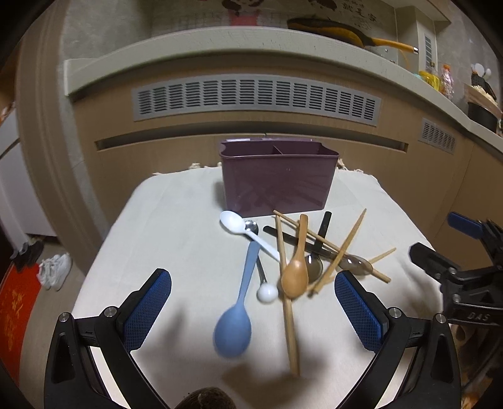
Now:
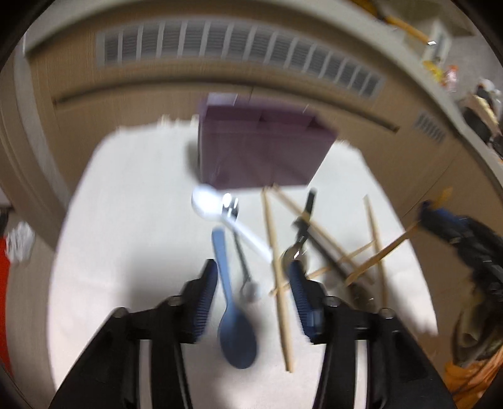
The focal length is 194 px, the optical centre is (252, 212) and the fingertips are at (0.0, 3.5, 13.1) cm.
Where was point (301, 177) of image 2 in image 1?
[316, 201]
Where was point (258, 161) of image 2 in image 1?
[275, 189]
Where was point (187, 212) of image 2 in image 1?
[213, 233]
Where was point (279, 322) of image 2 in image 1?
[285, 322]
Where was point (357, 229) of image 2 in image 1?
[371, 239]
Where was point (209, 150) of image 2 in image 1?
[230, 181]
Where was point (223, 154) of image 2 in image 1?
[243, 184]
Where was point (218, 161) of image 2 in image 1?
[239, 191]
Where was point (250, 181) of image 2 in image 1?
[268, 206]
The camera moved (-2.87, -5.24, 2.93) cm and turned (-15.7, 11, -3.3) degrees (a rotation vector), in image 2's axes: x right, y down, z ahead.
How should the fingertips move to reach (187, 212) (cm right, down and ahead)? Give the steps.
In image 1: (213, 233)
Lens distortion: small
With the camera's turn undone = (213, 233) rotated by (15.7, -11, 3.3) degrees = (172, 175)
Shift in y = 175 - 212 = -37 px
Pixels from centre = 175 - 212 = -37 px
Depth = (focal length * move down - pixels from centre * move ahead) / shift = (194 * (-5.24) - (-37) * 2.93) / (-37) = (-1016.56 - (-108.41)) / (-37) = -908.15 / (-37) = 24.5 cm
Right of the camera ≈ -8.5 cm
Down from the camera ≈ 0.0 cm
Offset = (right, down, depth) - fingertips = (-8.5, 0.0, 24.5) - (0.0, 3.5, 13.1) = (-8.5, -3.5, 11.4) cm
Between the fingers? no
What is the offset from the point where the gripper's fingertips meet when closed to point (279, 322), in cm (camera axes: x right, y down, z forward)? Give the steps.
In image 1: (285, 322)
Lens distortion: significant, but it mostly cancels in the depth
With the camera's turn undone = (285, 322) rotated by (15.7, -11, 3.3) degrees = (242, 259)
Shift in y = 259 - 322 = -63 px
Pixels from centre = 259 - 212 = 47 px
Depth = (focal length * move down - pixels from centre * move ahead) / shift = (194 * (-5.24) - 47 * 2.93) / (-63) = (-1016.56 - 137.71) / (-63) = -1154.27 / (-63) = 18.3 cm
Right of the camera ≈ 2.9 cm
Down from the camera ≈ 11.7 cm
Offset = (right, down, depth) - fingertips = (2.9, 11.7, 18.3) - (0.0, 3.5, 13.1) = (2.9, 8.2, 5.2) cm
Between the fingers? no
